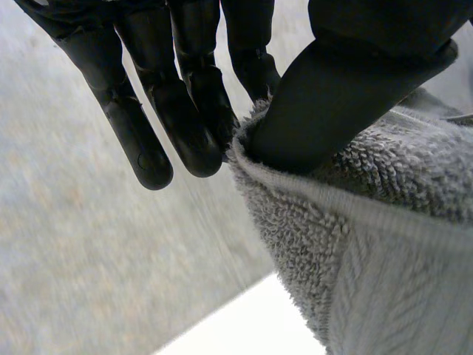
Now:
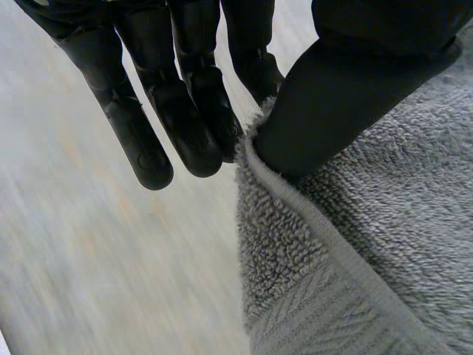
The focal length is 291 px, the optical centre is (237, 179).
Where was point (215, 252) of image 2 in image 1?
[121, 229]
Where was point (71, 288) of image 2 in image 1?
out of view
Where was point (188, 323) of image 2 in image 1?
[96, 288]
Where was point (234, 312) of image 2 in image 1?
[137, 277]
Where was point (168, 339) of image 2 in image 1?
[78, 302]
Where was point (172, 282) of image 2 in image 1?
[83, 254]
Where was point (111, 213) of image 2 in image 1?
[27, 197]
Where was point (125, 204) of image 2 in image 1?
[40, 190]
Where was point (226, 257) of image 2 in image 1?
[131, 233]
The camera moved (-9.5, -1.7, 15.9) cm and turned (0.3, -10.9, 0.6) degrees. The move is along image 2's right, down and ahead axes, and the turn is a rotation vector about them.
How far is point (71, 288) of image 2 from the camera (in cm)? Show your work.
Same point in image 1: out of view, so can't triangulate
Depth by eye: about 51.5 cm
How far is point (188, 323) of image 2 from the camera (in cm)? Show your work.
Same point in image 1: (96, 288)
Lens distortion: small
Corrected for the turn = (96, 288) rotated by (-0.3, 10.9, -0.6) degrees = (160, 283)
Parallax in y = 283 - 323 = -40 px
Pixels from centre = 283 - 179 = 104 px
Depth = (focal length * move down - pixels from centre * move ahead) / parallax = (291 * (-1.7) - 104 * 15.9) / (-40) = (-494.7 - 1653.6) / (-40) = -2148.3 / (-40) = 53.7 cm
